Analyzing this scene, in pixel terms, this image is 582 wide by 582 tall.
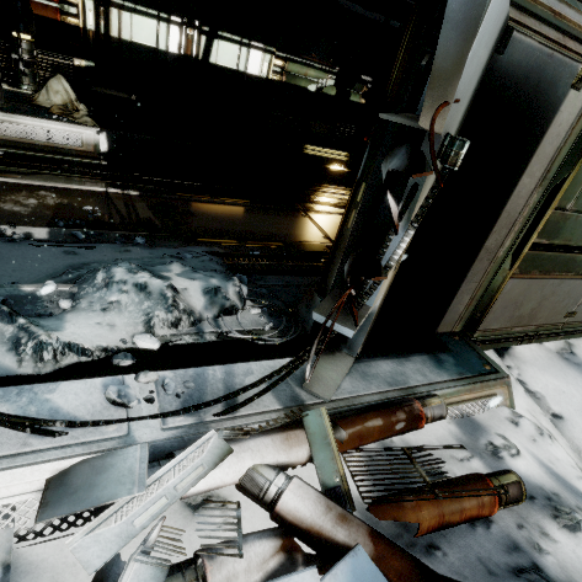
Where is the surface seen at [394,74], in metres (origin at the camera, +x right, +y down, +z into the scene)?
(0.73, -1.50, 2.81)

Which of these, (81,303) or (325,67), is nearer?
(81,303)

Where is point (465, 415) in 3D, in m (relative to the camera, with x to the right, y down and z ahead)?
(1.71, 1.22, 3.70)

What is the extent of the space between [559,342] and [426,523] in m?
4.29

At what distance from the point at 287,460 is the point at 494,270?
3008 mm

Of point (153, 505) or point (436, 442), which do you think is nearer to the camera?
point (153, 505)

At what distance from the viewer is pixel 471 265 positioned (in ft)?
12.9

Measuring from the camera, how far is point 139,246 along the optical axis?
515 cm

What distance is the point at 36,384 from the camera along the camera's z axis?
2.62m

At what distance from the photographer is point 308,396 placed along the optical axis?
3.09 metres

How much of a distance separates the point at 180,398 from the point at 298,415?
2.78 feet

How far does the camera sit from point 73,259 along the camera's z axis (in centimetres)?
461

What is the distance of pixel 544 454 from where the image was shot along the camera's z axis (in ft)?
11.3

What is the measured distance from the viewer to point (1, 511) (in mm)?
2094

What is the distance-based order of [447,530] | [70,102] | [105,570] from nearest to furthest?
1. [105,570]
2. [447,530]
3. [70,102]

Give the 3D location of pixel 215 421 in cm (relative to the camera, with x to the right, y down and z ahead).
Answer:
(-51, 91, 269)

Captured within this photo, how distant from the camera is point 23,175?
6.21m

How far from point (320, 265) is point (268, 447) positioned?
3921mm

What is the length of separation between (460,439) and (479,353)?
124 centimetres

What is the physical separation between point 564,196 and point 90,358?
170 inches

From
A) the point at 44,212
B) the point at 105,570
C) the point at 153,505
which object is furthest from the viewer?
the point at 44,212

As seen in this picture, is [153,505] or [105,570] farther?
[153,505]

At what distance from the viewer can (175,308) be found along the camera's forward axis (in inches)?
132
